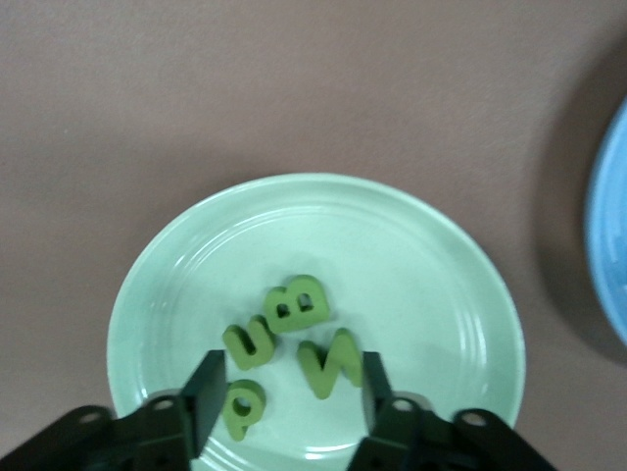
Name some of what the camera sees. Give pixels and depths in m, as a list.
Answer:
- plate (392, 246): 0.183 m

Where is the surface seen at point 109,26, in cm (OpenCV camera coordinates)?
(-9.6, -9.8, 17.3)

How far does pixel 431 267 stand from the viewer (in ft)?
0.602

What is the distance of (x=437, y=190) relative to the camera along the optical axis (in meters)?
0.183

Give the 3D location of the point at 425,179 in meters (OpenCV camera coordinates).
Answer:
(0.052, -0.029, 0.182)

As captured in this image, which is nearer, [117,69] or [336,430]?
[117,69]

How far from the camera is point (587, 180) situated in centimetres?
17.9

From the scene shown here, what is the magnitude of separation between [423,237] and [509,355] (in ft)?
0.224

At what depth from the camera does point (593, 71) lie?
0.168m

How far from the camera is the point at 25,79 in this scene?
0.180 m

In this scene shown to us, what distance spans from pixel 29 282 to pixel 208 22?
165mm

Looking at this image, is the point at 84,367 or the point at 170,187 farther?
the point at 84,367

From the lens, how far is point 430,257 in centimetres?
18.1

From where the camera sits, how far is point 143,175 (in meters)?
0.188

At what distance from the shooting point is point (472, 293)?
0.179 meters

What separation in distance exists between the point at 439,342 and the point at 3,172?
0.238m

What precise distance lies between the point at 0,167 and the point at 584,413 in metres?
0.333

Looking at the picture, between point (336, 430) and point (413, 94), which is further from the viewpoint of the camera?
point (336, 430)
